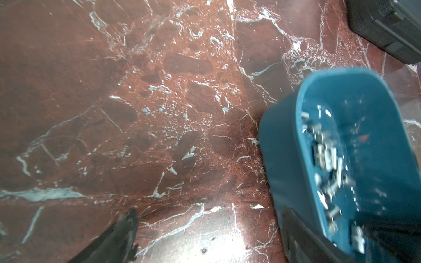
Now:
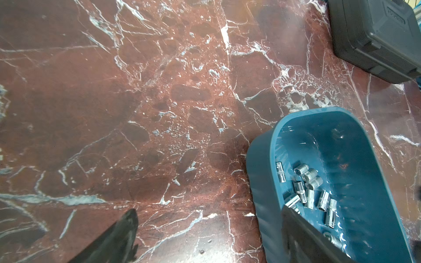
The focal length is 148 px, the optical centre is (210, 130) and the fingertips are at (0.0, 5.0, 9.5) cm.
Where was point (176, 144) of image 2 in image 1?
[172, 125]
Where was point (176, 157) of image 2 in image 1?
[172, 141]
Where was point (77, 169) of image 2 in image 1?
[43, 155]
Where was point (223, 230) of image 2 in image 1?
[229, 225]
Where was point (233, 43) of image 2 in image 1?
[238, 6]
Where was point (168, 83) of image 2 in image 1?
[161, 50]
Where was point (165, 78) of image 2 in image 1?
[156, 44]
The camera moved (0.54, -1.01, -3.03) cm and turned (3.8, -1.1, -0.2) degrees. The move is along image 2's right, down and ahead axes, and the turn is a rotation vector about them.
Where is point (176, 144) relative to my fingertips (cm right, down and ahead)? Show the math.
In image 1: (172, 125)
Lens distortion: small
With the camera's turn undone = (172, 125) rotated by (-3.8, 1.1, 0.2) degrees = (175, 135)
Shift in y = 135 - 144 = -9 px, too small to triangulate
Estimated depth ≈ 17.4 cm
Right of the camera ≈ -3.9 cm
Down from the camera ≈ 1.5 cm
Offset = (right, down, depth) - fingertips = (-3.9, 1.5, 17.4) - (0.0, 5.0, 9.5) = (-3.9, -3.5, 7.9) cm
Between the fingers? no
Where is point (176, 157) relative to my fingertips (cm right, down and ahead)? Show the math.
In image 1: (172, 141)
Lens distortion: small
With the camera's turn undone = (172, 141) rotated by (-3.8, 1.1, 0.2) degrees = (175, 151)
Shift in y = 151 - 157 = -6 px, too small to triangulate
Estimated depth ≈ 17.1 cm
Right of the camera ≈ -3.9 cm
Down from the camera ≈ 2.9 cm
Offset = (right, down, depth) - fingertips = (-3.9, 2.9, 17.1) - (0.0, 5.0, 9.5) = (-3.9, -2.1, 7.6) cm
Between the fingers? no
